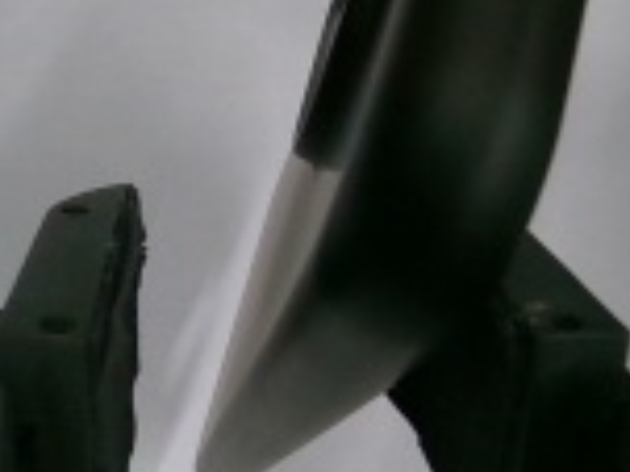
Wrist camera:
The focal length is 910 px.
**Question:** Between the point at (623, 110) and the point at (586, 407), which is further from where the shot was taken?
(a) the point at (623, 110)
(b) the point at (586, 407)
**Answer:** (a) the point at (623, 110)

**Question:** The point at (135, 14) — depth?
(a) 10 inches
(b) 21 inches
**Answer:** (a) 10 inches

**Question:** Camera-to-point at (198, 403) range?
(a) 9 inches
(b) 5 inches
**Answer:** (a) 9 inches

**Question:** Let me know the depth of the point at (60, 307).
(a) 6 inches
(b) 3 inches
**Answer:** (b) 3 inches

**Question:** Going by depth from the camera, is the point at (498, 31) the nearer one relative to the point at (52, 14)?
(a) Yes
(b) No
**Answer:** (a) Yes

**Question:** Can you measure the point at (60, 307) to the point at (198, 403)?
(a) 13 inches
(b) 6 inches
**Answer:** (b) 6 inches

